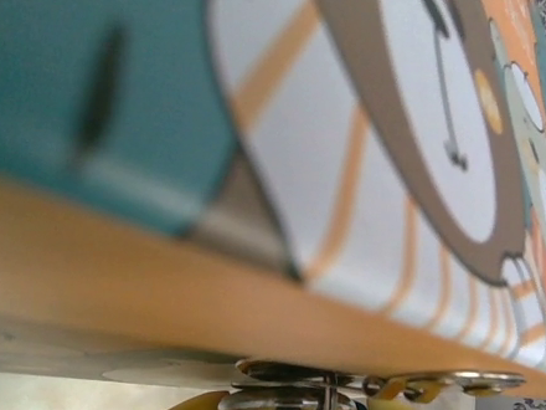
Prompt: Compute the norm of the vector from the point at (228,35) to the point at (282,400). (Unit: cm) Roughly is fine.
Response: I get 6 cm.

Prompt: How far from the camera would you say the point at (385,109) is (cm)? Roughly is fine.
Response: I'd estimate 5 cm.

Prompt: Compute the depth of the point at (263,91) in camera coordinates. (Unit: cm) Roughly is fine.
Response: That's 4 cm.

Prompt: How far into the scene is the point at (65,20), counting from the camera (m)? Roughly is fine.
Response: 0.03 m or so.

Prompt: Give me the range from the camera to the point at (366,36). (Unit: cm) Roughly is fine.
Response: About 5 cm from the camera.

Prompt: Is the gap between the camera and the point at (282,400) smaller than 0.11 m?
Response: Yes

